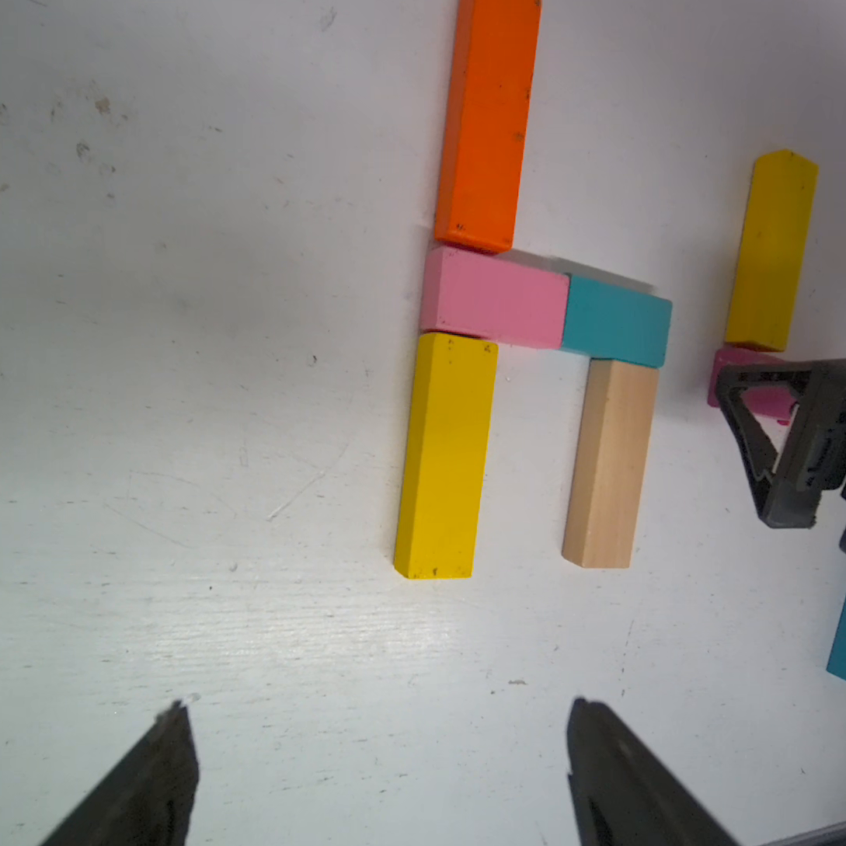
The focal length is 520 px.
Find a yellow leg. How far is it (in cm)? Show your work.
Position in the image: (443, 456)
Edges: (431, 579), (459, 336)
Size in the image = √((459 - 431)² + (579 - 336)²) = 245 px
True size ≈ 8.9 cm
Distance from the camera = focal length × true size / size in the image = 520 × 8.9 / 245 = 18.9 cm
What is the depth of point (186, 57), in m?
0.165
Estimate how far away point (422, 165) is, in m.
0.198
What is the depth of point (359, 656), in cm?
21.2
